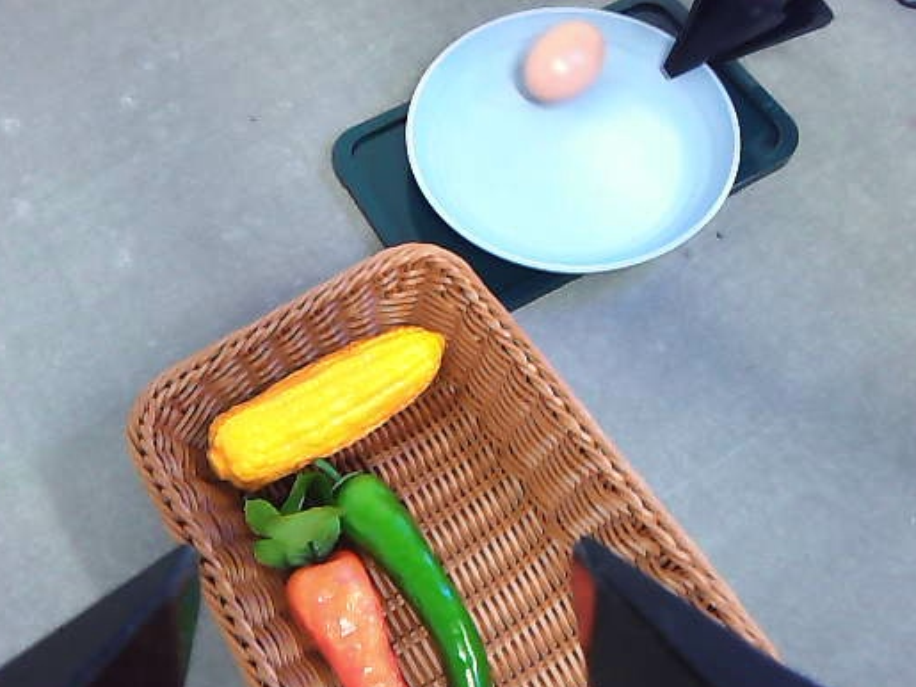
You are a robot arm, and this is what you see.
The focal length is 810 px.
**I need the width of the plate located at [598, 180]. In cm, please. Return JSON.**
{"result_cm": 20}

